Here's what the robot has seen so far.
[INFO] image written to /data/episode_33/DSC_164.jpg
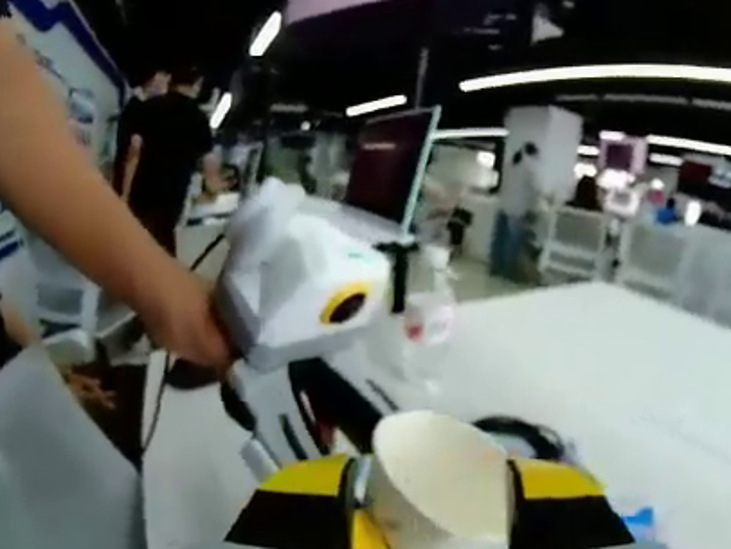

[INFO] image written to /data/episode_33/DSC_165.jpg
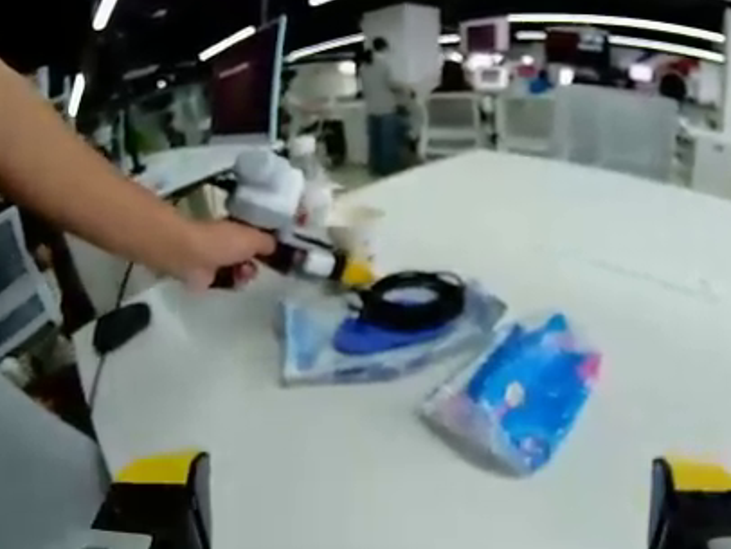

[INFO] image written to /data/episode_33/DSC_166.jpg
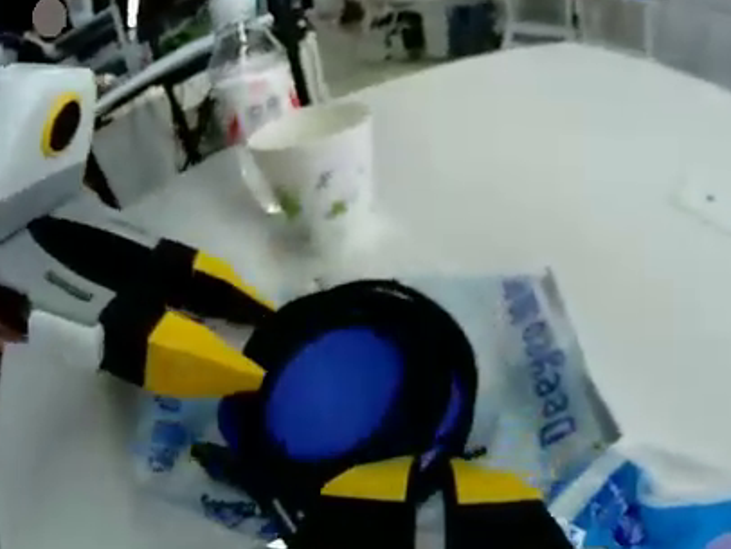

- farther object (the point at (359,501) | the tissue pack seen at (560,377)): the tissue pack seen at (560,377)
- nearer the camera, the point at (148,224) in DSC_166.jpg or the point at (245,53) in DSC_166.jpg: the point at (245,53) in DSC_166.jpg
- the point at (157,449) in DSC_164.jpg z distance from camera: 33.1 centimetres
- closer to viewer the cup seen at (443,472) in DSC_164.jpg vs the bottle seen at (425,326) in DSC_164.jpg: the cup
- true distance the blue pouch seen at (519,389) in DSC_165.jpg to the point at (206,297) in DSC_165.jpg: 41.9 centimetres
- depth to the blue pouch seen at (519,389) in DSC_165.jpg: 25.9 centimetres
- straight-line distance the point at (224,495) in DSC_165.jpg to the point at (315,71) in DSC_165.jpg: 550.3 centimetres
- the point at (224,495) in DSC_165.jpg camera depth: 23.2 centimetres
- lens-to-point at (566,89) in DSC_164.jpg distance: 457.0 centimetres
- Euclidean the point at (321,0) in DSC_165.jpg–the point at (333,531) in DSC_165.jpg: 614.3 centimetres
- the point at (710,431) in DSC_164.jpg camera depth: 31.2 centimetres
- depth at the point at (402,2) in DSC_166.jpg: 332.0 centimetres
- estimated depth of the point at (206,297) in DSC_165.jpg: 50.1 centimetres
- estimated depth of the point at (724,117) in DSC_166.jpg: 32.1 centimetres
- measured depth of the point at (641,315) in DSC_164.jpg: 73.0 centimetres
